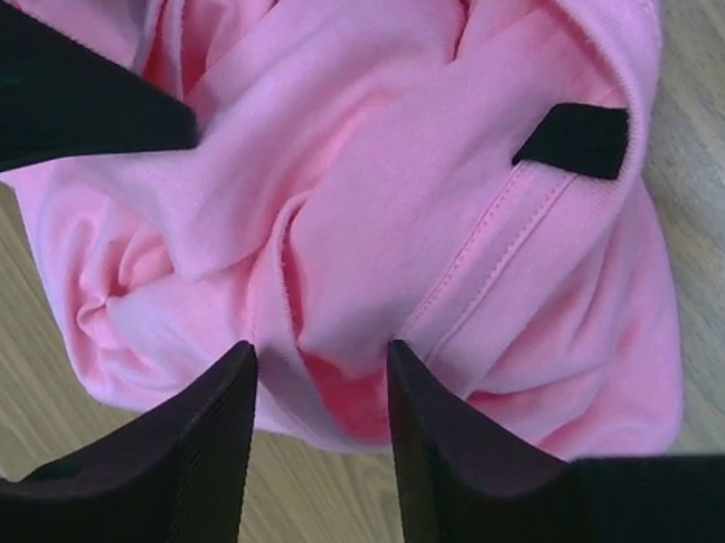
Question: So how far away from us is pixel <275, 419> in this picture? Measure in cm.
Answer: ~16.2 centimetres

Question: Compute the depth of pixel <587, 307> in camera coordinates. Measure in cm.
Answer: ~14.7 centimetres

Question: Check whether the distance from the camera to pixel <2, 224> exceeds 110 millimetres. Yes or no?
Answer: yes

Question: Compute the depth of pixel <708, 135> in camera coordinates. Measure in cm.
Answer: ~15.9 centimetres

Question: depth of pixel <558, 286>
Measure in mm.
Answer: ~134 millimetres

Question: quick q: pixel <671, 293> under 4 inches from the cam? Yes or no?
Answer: no

